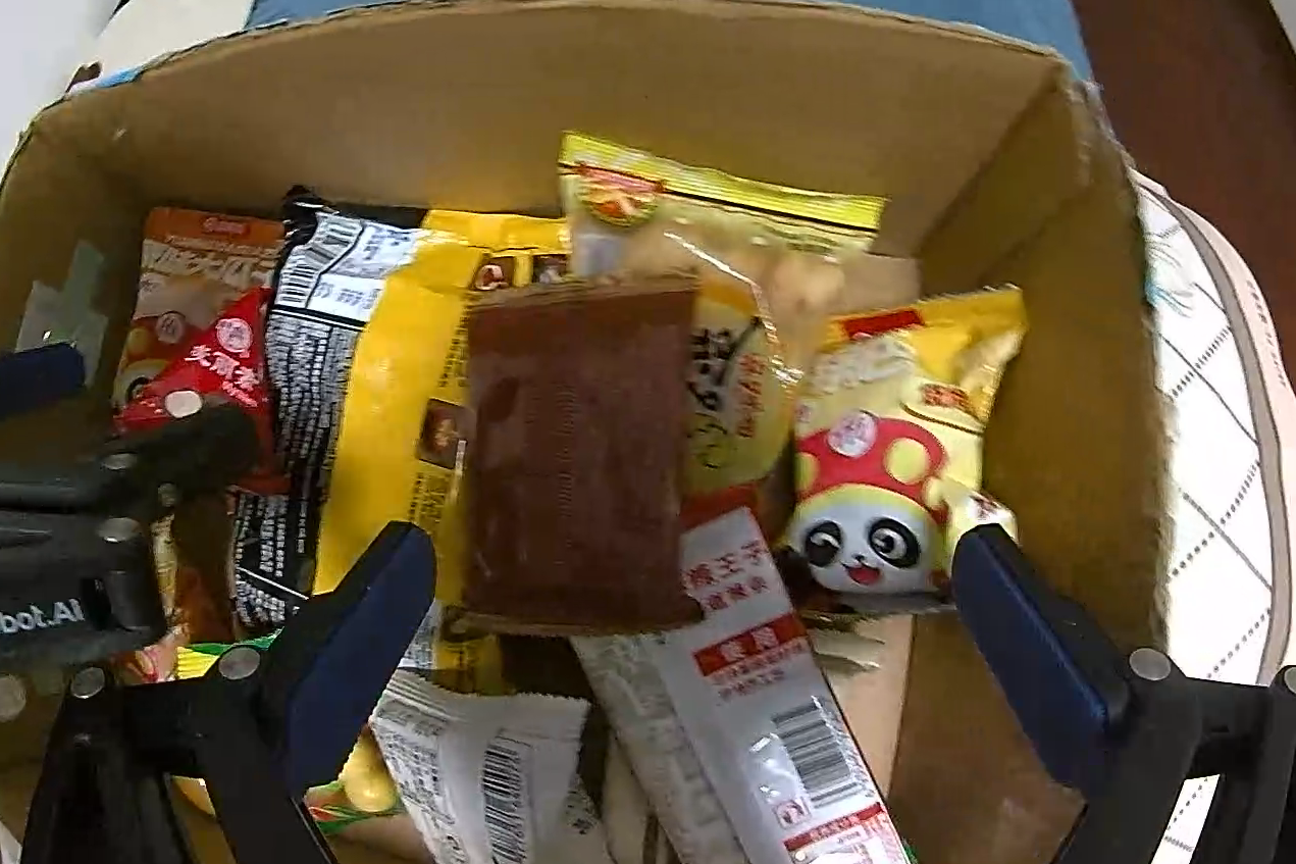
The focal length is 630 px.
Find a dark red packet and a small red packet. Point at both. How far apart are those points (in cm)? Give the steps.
Dark red packet: at (574, 458), depth ≈ 14.2 cm
Small red packet: at (223, 361), depth ≈ 14.6 cm
Difference in the image plane ≈ 11.1 cm
Depth difference = 14.6 - 14.2 = 0.4 cm
Total distance = sqrt(difference in the image plane^2 + depth difference^2) = sqrt(11.1^2 + 0.4^2) = 11.1 cm
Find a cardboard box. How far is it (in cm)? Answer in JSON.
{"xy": [444, 104], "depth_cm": 14.0}
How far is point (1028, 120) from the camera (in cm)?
12.5
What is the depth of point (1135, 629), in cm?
8.7
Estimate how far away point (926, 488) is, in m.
0.13
